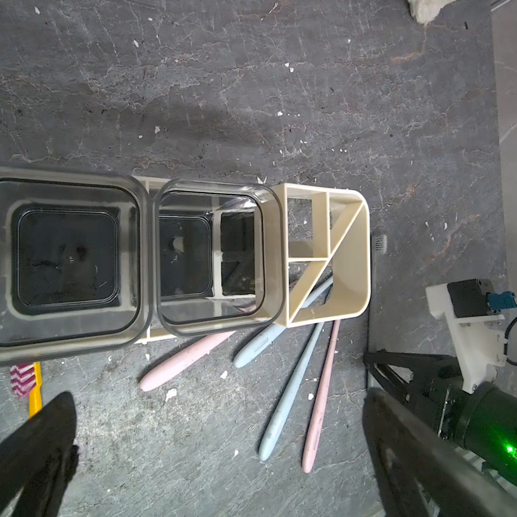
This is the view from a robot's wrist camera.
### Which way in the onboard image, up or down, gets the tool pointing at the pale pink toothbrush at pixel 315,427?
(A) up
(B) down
(B)

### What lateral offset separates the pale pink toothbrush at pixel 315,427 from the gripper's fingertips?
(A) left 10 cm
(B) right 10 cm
(B)

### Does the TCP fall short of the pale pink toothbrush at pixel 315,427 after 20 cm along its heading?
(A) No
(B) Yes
(A)

